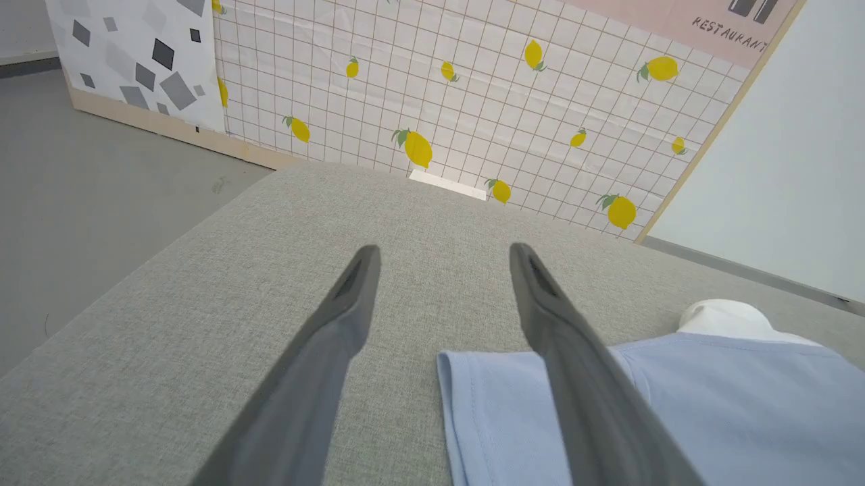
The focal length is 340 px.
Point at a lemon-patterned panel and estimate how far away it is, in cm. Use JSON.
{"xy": [472, 102], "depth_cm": 77.9}
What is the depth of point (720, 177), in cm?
93.4
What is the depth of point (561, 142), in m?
0.793
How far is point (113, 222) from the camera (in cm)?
69.7
